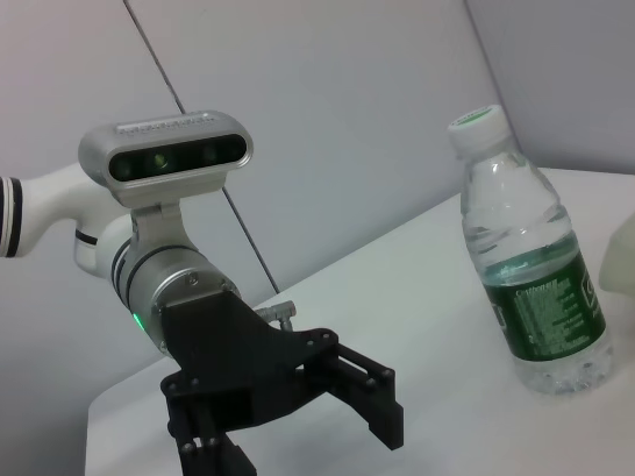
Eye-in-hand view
Q: Length of the bottle in centimeters? Tell me briefly.
A: The estimate for the length of the bottle is 17.8 cm.
